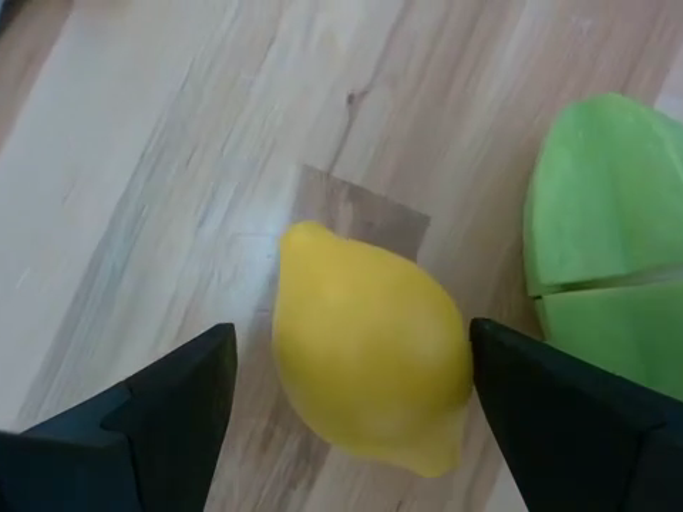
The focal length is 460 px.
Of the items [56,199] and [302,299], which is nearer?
[302,299]

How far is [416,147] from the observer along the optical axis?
13.7 centimetres

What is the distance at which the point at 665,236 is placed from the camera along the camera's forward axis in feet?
0.31

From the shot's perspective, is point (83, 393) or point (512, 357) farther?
point (83, 393)

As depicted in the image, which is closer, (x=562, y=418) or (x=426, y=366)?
(x=562, y=418)

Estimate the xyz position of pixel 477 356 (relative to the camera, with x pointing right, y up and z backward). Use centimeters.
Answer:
(3.0, -2.2, -10.3)

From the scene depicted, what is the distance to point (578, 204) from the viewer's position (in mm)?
103

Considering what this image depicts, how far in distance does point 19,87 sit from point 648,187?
0.18 metres

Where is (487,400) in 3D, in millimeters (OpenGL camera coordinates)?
(30, -30, -98)

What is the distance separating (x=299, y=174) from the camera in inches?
5.36

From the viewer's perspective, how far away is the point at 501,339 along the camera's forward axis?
0.308ft

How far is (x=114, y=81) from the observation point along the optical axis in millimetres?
140

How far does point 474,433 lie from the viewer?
0.13m

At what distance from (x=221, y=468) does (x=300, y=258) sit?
6.8cm

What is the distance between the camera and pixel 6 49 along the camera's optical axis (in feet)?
0.46

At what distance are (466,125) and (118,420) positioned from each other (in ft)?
0.39

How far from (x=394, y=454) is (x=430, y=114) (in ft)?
0.31

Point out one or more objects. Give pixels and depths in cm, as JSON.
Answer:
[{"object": "green star fruit", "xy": [638, 270], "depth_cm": 9.6}, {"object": "yellow lemon", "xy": [373, 349], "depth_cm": 9.6}]
